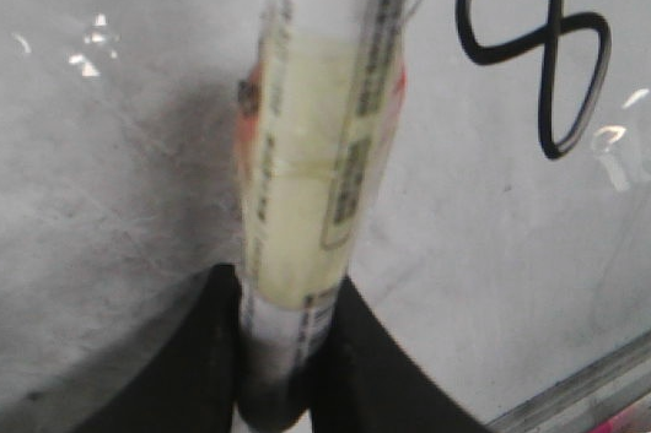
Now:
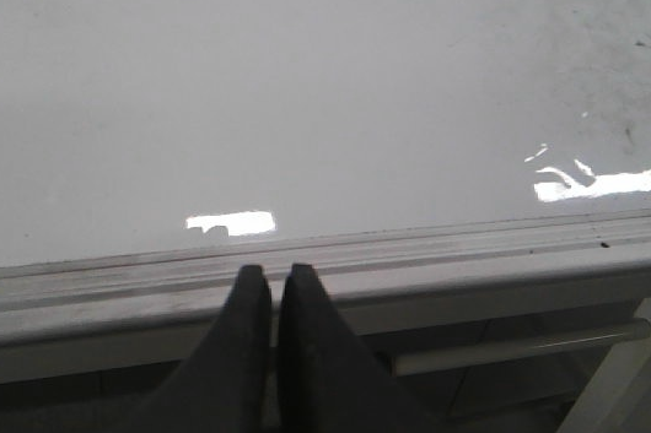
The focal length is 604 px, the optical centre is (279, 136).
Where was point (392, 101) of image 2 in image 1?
out of view
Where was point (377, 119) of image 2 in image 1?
out of view
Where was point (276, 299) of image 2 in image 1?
on the gripper
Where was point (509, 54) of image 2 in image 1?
out of view
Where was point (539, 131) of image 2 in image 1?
out of view
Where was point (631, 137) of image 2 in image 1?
out of view
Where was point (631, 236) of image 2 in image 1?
out of view
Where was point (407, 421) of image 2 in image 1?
on the gripper
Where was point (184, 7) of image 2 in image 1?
out of view
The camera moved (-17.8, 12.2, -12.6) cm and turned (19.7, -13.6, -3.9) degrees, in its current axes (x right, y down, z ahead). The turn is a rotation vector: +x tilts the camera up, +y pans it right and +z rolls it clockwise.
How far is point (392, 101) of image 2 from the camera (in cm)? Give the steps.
Same point in image 1: out of view, so can't triangulate
Depth by eye ≈ 19.6 cm
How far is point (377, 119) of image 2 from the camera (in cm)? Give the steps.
Same point in image 1: out of view, so can't triangulate
Depth by eye ≈ 19.4 cm
